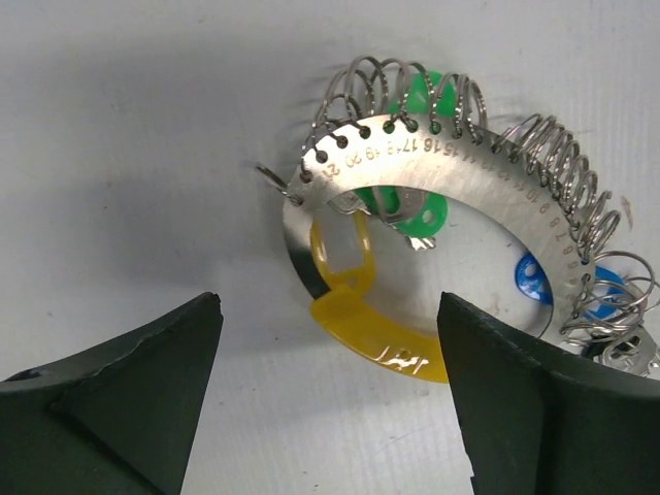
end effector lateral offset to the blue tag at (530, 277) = right 83 mm
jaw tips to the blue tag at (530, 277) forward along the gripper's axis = 18 mm
